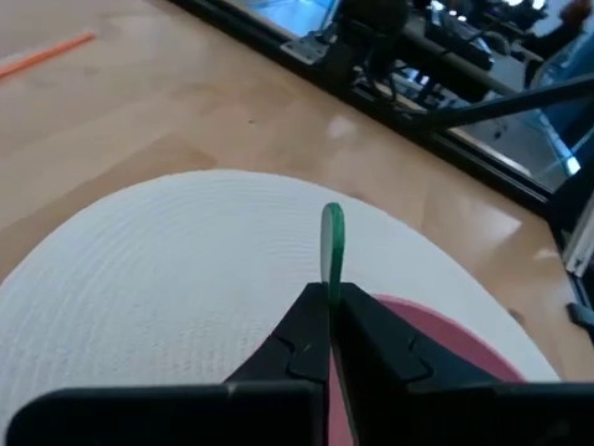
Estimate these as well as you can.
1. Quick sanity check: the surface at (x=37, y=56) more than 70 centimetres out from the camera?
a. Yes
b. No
b
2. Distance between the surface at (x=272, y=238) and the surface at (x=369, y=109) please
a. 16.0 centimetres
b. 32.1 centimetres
b
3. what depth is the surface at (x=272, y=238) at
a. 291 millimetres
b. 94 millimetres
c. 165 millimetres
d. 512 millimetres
a
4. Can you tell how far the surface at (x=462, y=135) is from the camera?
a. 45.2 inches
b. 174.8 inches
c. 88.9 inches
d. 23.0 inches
d
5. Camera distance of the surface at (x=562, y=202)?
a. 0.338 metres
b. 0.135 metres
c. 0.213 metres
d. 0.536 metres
d
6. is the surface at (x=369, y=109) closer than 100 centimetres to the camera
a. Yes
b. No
a
